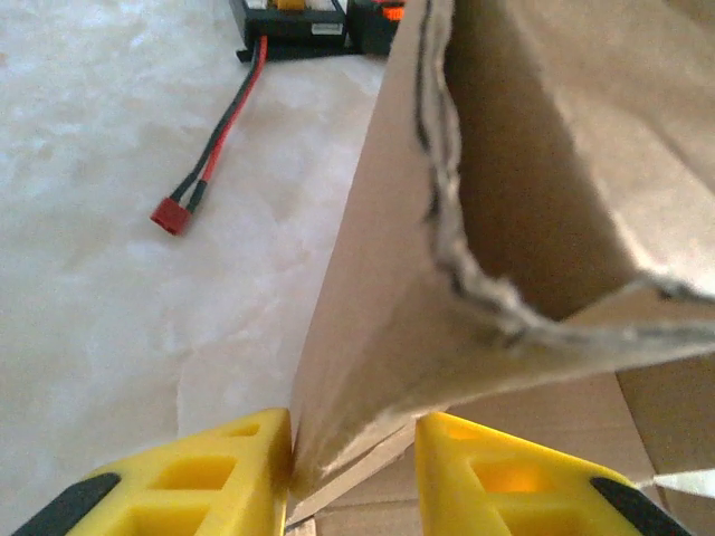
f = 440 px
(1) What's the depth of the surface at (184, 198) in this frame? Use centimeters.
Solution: About 20.2 centimetres
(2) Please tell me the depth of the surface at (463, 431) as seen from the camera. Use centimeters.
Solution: About 8.0 centimetres
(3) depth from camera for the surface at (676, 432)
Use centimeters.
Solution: About 16.8 centimetres
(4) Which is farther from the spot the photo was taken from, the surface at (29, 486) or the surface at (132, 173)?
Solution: The surface at (132, 173)
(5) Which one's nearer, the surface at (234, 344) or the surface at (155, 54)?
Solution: The surface at (234, 344)
